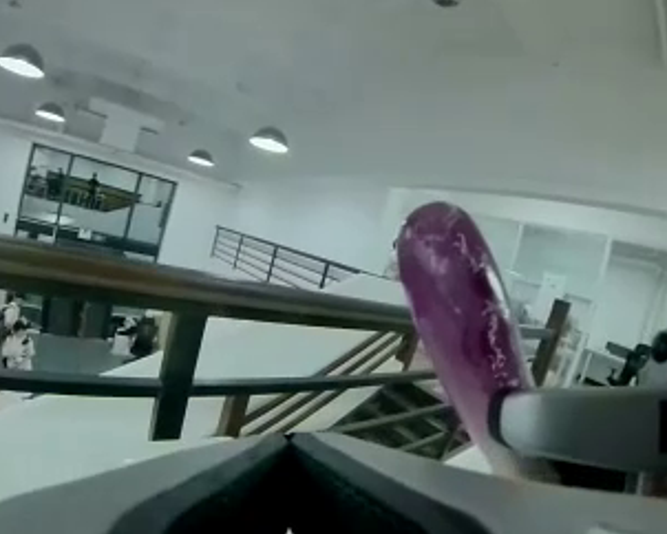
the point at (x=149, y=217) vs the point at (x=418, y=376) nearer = point at (x=418, y=376)
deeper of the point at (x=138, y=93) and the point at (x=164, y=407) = point at (x=138, y=93)
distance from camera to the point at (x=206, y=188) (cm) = 707
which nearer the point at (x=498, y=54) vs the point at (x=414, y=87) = point at (x=498, y=54)
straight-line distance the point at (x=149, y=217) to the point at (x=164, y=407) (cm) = 758
